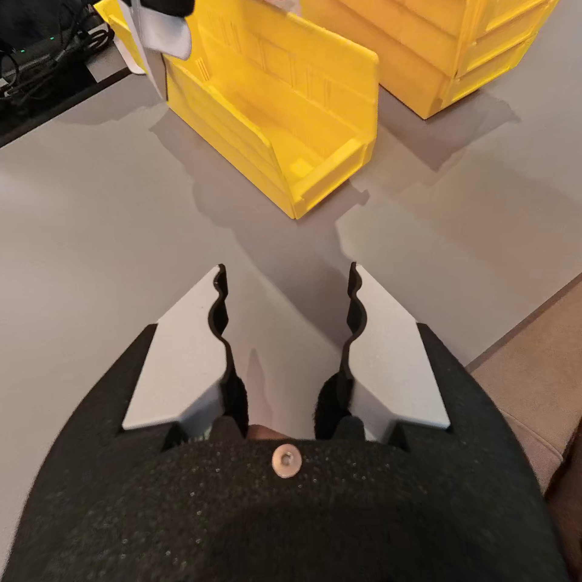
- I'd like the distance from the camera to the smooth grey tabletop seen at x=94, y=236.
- 28.0 cm.
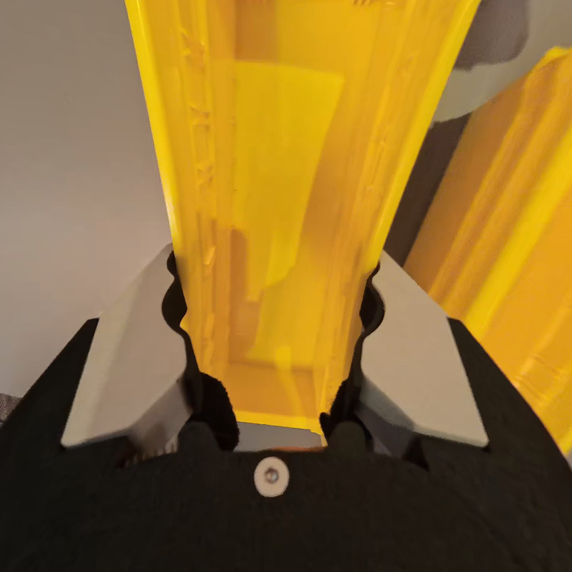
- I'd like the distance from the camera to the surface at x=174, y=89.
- 10.6 cm.
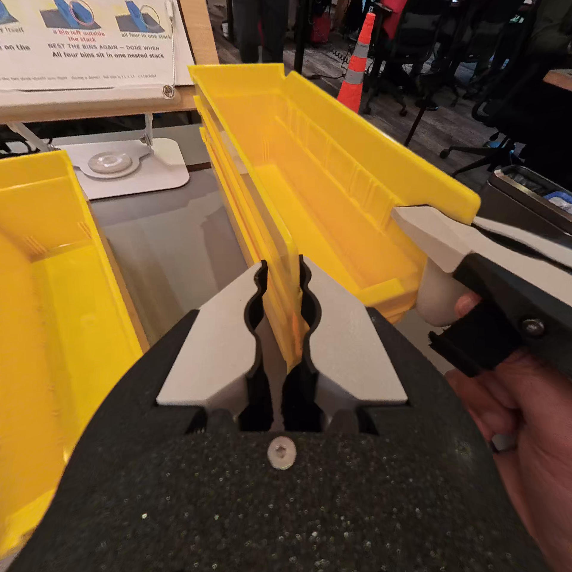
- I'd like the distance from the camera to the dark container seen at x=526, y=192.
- 99.9 cm.
